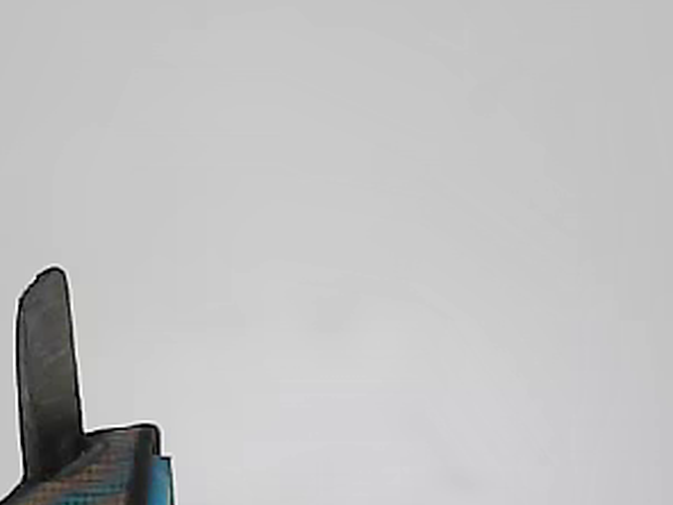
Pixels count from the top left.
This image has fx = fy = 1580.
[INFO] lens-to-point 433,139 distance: 313 millimeters.
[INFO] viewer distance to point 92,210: 311 millimeters.
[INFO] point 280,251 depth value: 305 millimeters.
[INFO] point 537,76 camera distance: 317 millimeters.
